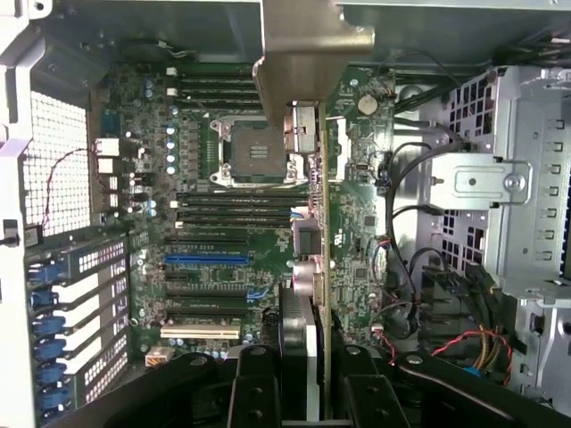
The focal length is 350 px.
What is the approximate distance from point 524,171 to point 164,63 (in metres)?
0.357

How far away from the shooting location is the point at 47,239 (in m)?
0.279

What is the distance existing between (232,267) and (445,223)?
24.0 centimetres

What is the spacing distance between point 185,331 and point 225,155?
196 mm

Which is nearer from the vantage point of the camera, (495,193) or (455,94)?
(495,193)

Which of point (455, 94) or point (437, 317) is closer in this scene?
point (437, 317)

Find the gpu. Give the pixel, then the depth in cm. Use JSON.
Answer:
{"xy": [307, 312], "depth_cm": 12.3}

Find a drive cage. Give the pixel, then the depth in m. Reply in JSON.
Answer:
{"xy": [500, 188], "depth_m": 0.299}

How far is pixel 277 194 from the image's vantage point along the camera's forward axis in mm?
379

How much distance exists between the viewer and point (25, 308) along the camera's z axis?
237 mm

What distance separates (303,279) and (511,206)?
0.255m

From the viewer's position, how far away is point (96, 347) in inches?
12.72

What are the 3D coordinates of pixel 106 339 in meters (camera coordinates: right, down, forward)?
(-0.175, 0.119, 0.342)

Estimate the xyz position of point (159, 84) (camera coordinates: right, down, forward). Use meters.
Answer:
(-0.131, -0.140, 0.366)

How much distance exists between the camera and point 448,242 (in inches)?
14.88

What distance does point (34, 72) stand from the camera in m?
0.243

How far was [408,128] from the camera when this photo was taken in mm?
382

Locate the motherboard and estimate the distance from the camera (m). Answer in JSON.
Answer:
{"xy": [214, 179], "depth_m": 0.376}

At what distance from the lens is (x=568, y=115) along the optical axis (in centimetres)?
29.3

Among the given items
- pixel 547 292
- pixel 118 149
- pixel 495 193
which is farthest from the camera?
pixel 118 149
